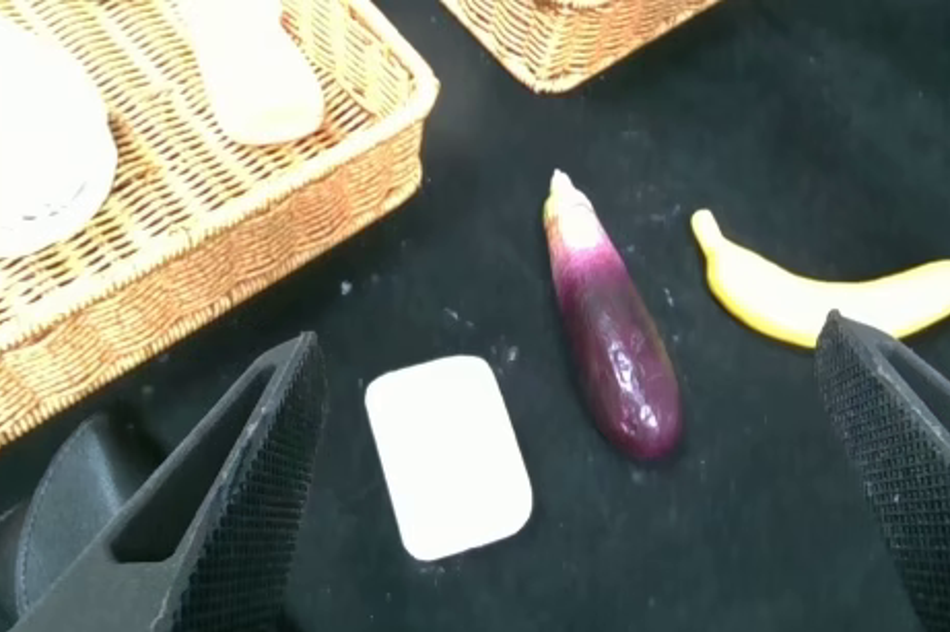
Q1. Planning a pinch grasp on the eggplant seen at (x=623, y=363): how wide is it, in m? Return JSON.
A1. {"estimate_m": 0.040}

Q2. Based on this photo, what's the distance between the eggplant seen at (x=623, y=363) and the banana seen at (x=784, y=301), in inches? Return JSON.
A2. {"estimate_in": 4.4}

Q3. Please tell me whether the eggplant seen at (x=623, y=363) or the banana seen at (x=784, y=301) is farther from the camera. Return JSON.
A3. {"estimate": "banana"}

